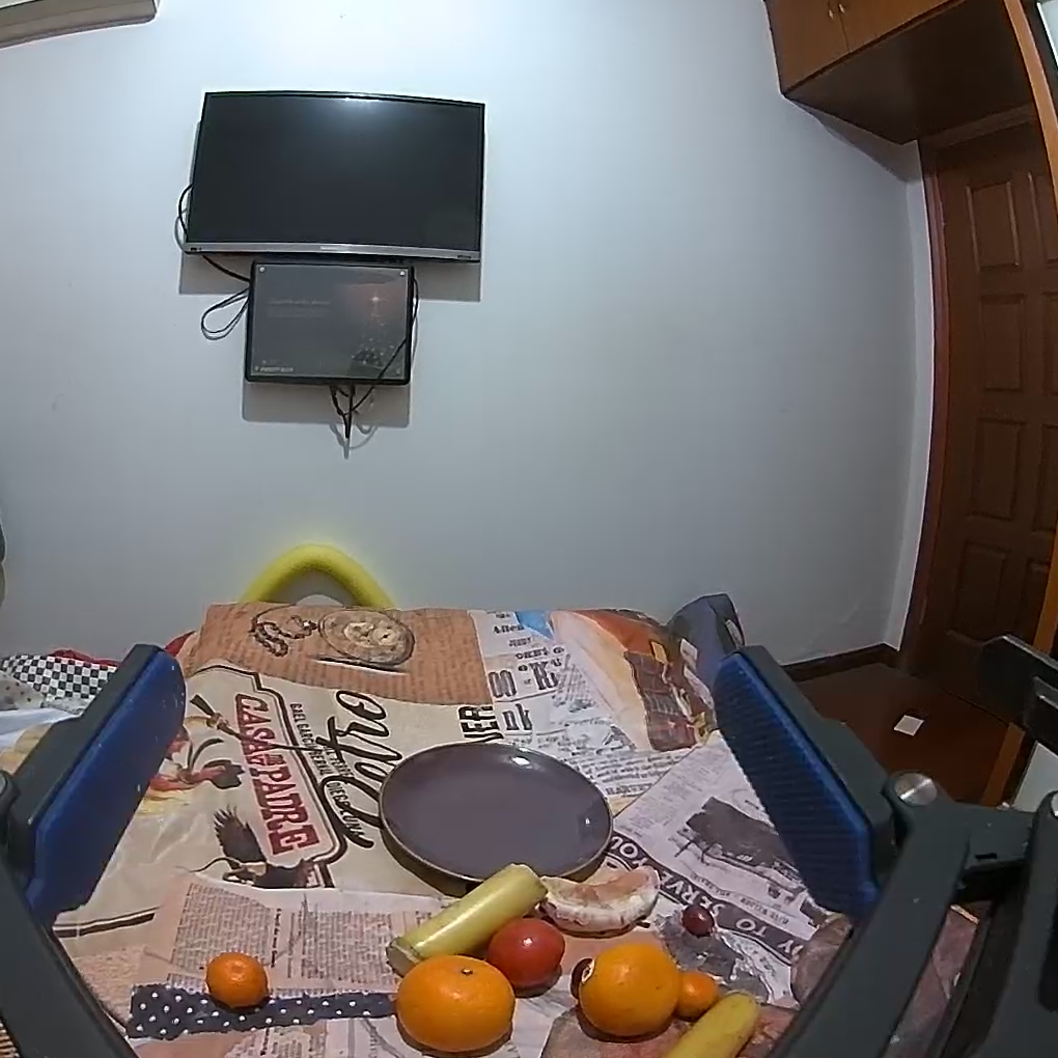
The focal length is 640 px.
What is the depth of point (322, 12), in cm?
140.3
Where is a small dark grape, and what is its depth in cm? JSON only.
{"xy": [698, 919], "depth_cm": 35.2}
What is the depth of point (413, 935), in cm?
31.9
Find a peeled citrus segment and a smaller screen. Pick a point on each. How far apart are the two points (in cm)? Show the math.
Peeled citrus segment: pixel (600, 900), depth ≈ 36.6 cm
Smaller screen: pixel (330, 323), depth ≈ 144.3 cm
Offset in the image plane ≈ 74.9 cm
Depth offset = 144.3 - 36.6 = 107.7 cm
Straight-line distance = √(offset in the image plane² + depth offset²) = √(74.9² + 107.7²) = 131.2 cm
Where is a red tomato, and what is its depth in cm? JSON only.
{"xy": [526, 952], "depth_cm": 30.0}
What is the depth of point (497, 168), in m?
1.546
